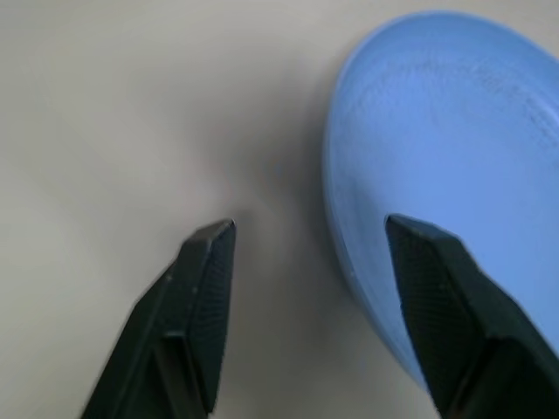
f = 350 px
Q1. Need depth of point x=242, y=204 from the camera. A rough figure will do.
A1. 5 in.

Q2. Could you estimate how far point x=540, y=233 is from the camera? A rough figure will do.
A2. 7 in.

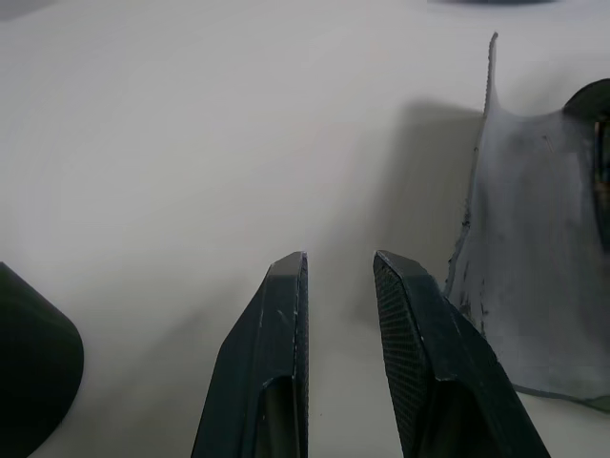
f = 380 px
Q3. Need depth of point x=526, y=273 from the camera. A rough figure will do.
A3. 6 in.

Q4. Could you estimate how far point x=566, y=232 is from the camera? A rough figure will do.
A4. 6 in.

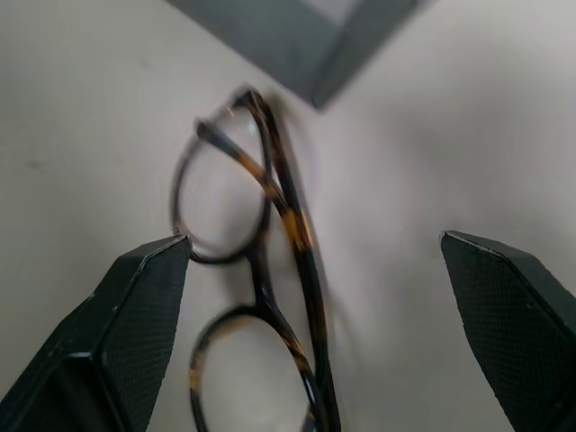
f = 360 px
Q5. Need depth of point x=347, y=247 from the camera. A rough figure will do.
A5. 5 in.

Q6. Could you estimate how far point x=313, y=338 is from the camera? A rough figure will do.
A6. 5 in.

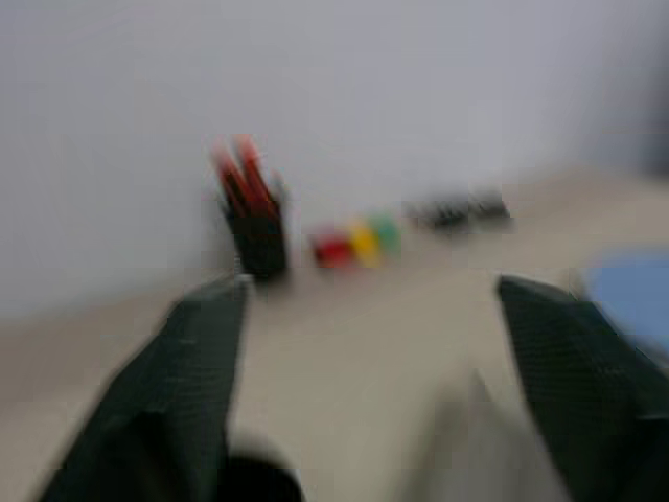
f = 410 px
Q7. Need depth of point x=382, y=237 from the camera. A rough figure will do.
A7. 25 in.

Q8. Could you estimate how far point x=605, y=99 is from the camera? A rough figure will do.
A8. 33 in.

